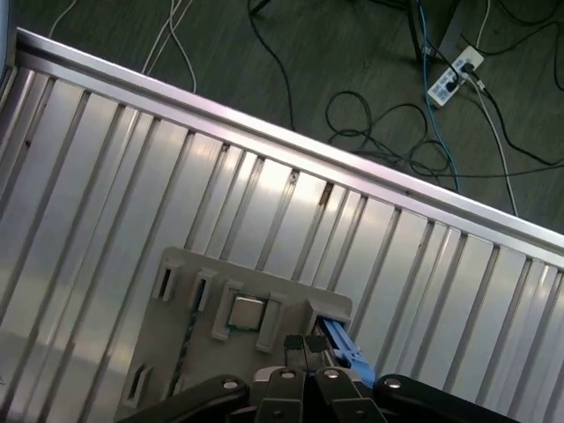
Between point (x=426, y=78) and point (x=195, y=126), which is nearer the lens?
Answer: point (x=195, y=126)
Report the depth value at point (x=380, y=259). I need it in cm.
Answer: 38.5 centimetres
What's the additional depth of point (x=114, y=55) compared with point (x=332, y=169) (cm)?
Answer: 82.7 centimetres
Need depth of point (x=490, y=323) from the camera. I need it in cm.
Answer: 38.5 centimetres
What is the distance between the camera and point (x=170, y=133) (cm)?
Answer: 37.6 centimetres
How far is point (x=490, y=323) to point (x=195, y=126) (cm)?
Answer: 39.1 centimetres
